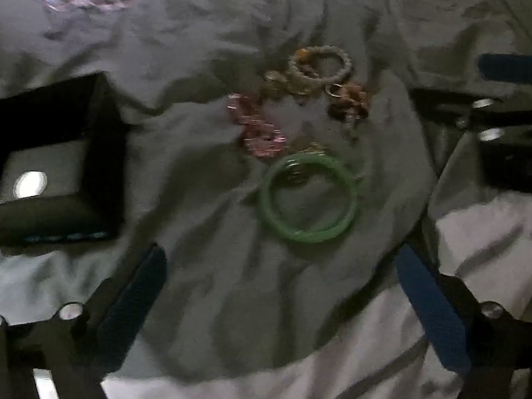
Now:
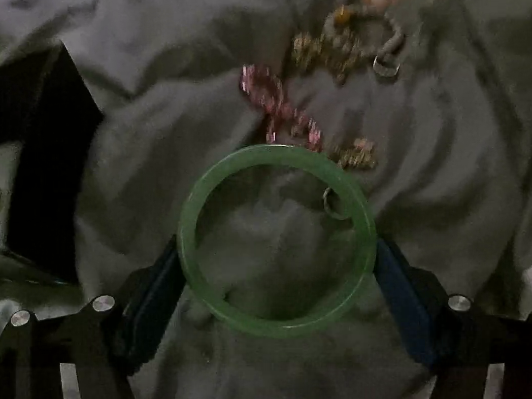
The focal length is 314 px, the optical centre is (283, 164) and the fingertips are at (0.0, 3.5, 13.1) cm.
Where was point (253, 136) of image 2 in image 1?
[238, 141]
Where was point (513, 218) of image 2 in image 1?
[429, 189]
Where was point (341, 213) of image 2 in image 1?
[301, 189]
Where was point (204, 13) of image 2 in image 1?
[202, 55]
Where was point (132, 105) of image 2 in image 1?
[155, 119]
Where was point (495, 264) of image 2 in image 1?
[416, 220]
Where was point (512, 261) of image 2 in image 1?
[427, 216]
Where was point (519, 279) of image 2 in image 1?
[434, 229]
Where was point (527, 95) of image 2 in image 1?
[448, 104]
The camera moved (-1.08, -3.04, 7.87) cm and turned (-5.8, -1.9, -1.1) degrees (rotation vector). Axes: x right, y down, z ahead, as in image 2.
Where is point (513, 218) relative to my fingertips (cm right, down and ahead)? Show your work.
In image 1: (429, 189)
Lens distortion: too large to triangulate
Depth ≈ 13.9 cm
Right of the camera ≈ 12.9 cm
Down from the camera ≈ 3.0 cm
From the fingertips = (right, down, depth) - fingertips = (12.9, 3.0, 13.9) - (0.0, 3.5, 13.1) = (12.9, -0.5, 0.8) cm
Would closing now pinch that exact spot? no
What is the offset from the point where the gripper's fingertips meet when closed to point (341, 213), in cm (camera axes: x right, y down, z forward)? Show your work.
In image 1: (301, 189)
Lens distortion: small
With the camera's turn undone = (301, 189) rotated by (5.8, 1.9, 1.1) degrees = (311, 158)
Parallax in y = 158 - 213 = -55 px
Pixels from centre = 158 - 164 = -6 px
Depth = (focal length * move down - pixels from centre * move ahead) / parallax = (314 * (-3.04) - (-6) * 7.87) / (-55) = (-954.56 - (-47.22)) / (-55) = -907.34 / (-55) = 16.5 cm
Right of the camera = (x - centre x) * depth / focal length = (341 - 283) * 16.5 / 314 = 3.0 cm
Down from the camera = (y - centre y) * depth / focal length = (213 - 164) * 16.5 / 314 = 2.6 cm
From the fingertips = (right, down, depth) - fingertips = (3.0, 2.6, 16.5) - (0.0, 3.5, 13.1) = (3.0, -0.9, 3.4) cm
Would closing now pinch that exact spot? no
